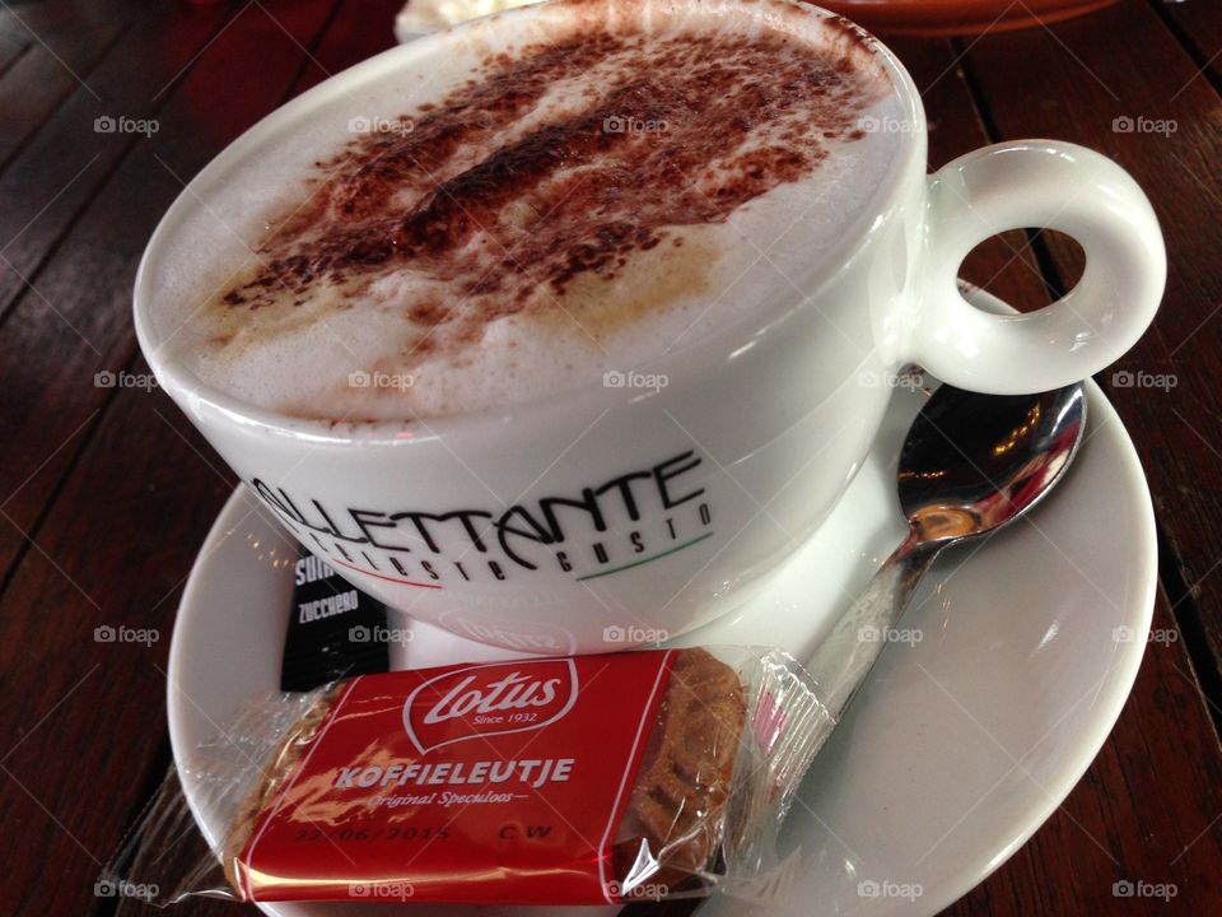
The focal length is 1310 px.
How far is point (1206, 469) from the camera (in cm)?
20.2
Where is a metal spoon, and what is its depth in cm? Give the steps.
Pixel: (952, 507)
Edge pixels: (817, 683), (1074, 385)
Span in pixels = sqrt((1074 - 817)^2 + (683 - 385)^2) = 394 px
Real span ≈ 5.7 cm
Depth = focal length * real span / span in pixels = 1310 * 5.7 / 394 = 19.0 cm
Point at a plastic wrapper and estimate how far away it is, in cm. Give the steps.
Pixel: (495, 785)
Edge pixels: (129, 836), (816, 749)
Span in pixels = sqrt((816 - 129)^2 + (836 - 749)^2) = 692 px
Real span ≈ 8.7 cm
Depth = focal length * real span / span in pixels = 1310 * 8.7 / 692 = 16.5 cm
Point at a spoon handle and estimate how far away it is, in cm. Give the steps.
Pixel: (868, 625)
Edge pixels: (821, 699), (920, 541)
Span in pixels = sqrt((920 - 821)^2 + (699 - 541)^2) = 186 px
Real span ≈ 2.5 cm
Depth = focal length * real span / span in pixels = 1310 * 2.5 / 186 = 17.6 cm
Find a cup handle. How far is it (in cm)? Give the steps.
Pixel: (1063, 321)
Edge pixels: (959, 385), (1109, 161)
Span in pixels = sqrt((1109 - 959)^2 + (385 - 161)^2) = 270 px
Real span ≈ 3.4 cm
Depth = focal length * real span / span in pixels = 1310 * 3.4 / 270 = 16.5 cm
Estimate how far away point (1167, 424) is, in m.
0.21
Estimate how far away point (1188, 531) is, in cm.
19.5
